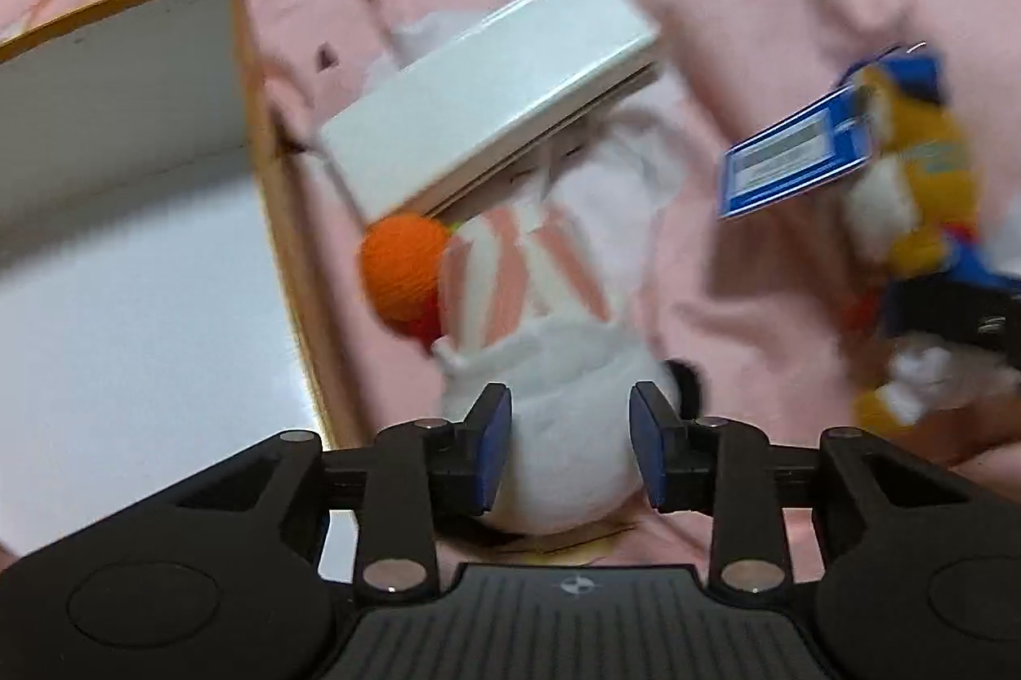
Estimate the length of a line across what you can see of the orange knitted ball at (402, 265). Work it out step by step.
True size ≈ 4.9 cm
Edge pixels: (396, 333), (407, 213)
Size in pixels = √((407 - 396)² + (333 - 213)²) = 121 px
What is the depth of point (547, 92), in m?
0.255
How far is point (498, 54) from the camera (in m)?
0.260
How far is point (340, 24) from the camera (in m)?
0.274
